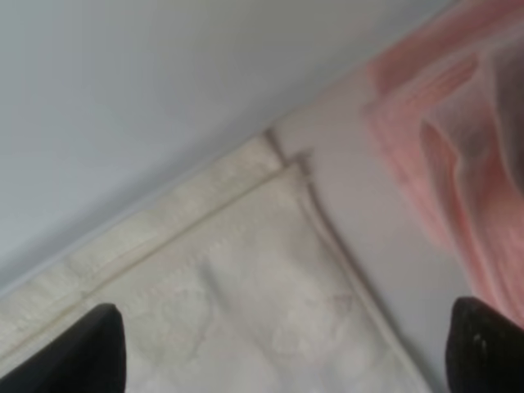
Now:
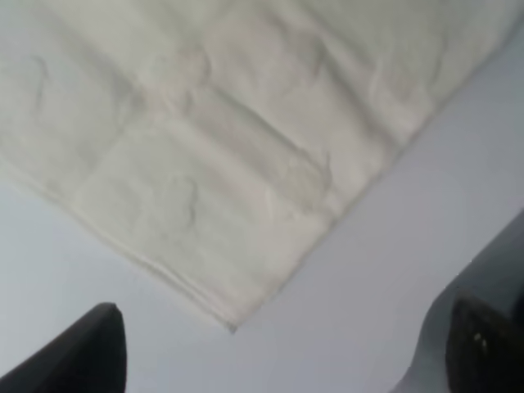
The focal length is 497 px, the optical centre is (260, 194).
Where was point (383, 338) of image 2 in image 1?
out of view
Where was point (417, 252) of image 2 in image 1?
out of view
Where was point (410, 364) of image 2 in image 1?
out of view
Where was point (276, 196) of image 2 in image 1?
out of view
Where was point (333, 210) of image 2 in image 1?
out of view
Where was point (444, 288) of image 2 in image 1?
out of view
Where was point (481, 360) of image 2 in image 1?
on the gripper
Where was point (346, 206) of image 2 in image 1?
out of view
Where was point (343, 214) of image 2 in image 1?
out of view
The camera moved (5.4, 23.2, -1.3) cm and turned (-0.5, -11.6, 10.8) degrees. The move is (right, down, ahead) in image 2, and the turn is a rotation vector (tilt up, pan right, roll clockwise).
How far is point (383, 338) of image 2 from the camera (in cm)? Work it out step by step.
Match in image 1: out of view, so can't triangulate
Depth by eye ≈ 29.1 cm
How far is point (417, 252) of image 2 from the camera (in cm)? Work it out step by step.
Match in image 1: out of view, so can't triangulate
Depth by eye ≈ 28.4 cm
